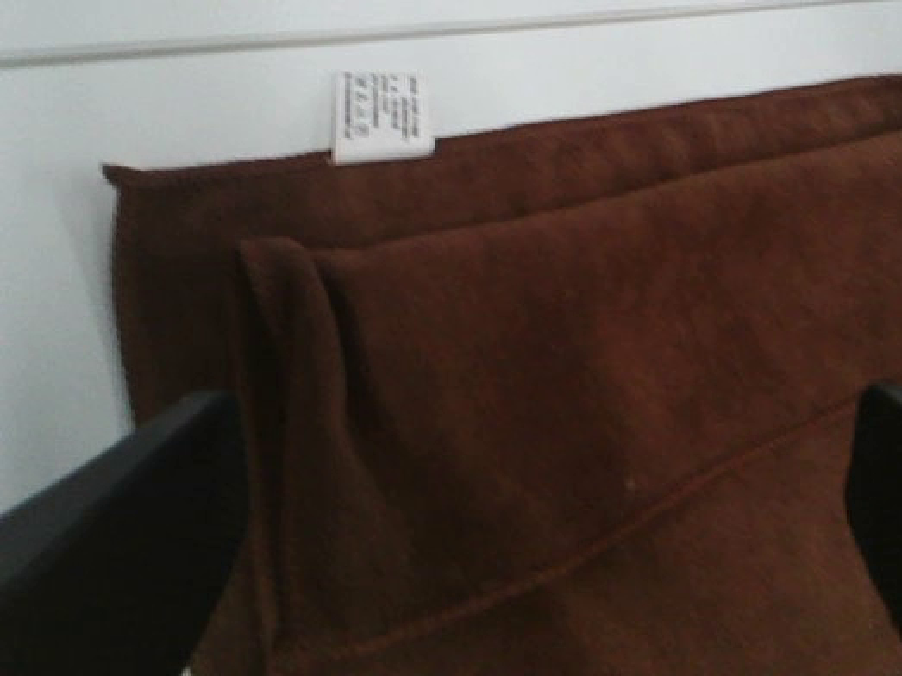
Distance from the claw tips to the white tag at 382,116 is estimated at 5.7 inches.
